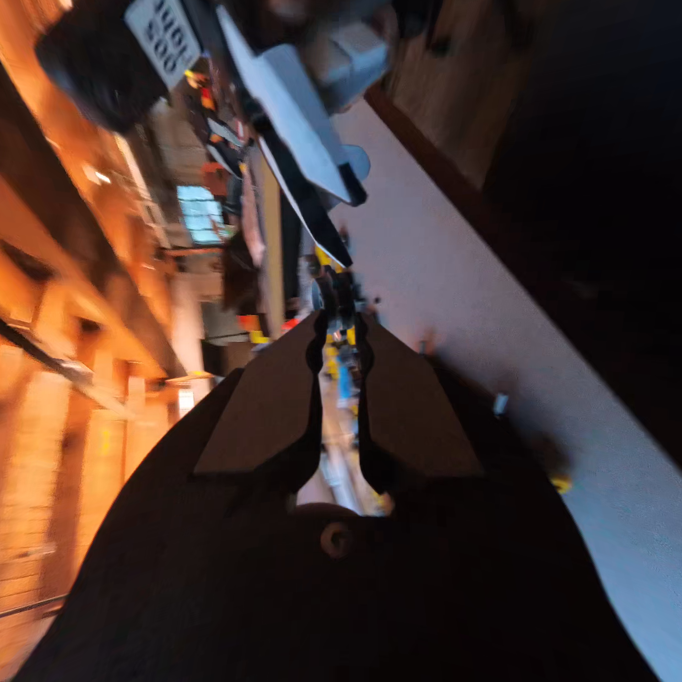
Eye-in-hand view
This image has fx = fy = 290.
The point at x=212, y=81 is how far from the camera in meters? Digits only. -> 0.87
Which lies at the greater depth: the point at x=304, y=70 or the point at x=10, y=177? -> point at x=10, y=177
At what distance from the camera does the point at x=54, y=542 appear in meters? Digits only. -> 3.38
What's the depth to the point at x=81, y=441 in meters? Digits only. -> 4.03
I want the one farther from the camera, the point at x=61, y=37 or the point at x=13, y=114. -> point at x=13, y=114
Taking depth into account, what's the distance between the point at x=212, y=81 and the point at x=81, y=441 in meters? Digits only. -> 5.04
